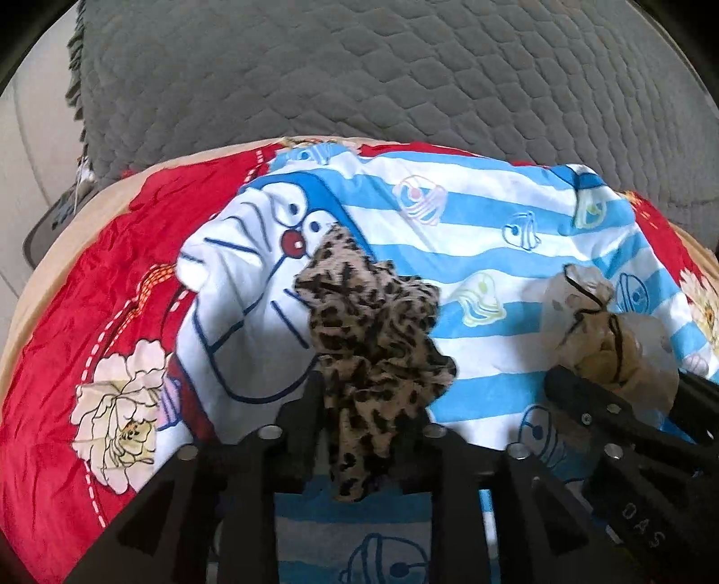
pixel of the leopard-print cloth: (373, 324)
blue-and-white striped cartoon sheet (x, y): (494, 252)
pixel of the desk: not in view
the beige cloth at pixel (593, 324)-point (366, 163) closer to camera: the beige cloth at pixel (593, 324)
